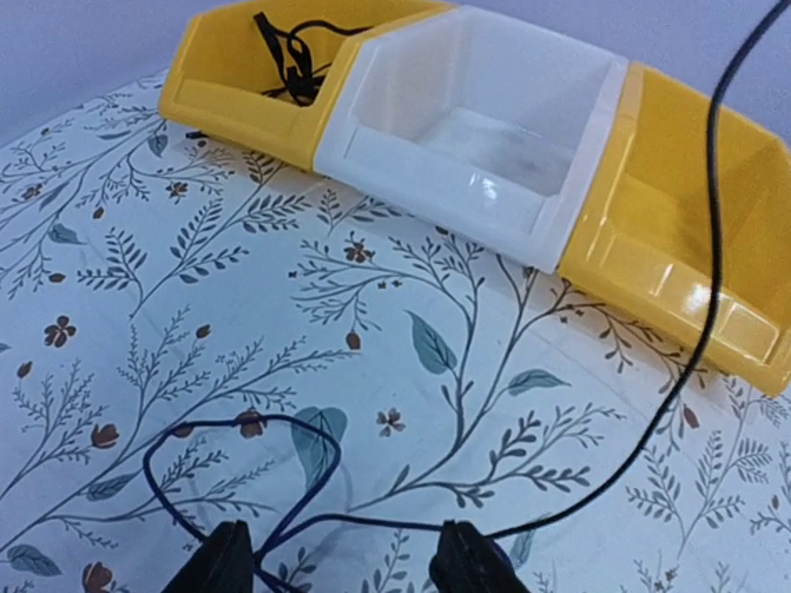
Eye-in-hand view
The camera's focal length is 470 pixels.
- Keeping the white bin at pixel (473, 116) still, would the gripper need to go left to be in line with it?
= nope
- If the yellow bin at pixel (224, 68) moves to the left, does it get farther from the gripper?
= yep
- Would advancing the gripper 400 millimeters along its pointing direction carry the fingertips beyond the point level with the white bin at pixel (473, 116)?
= yep
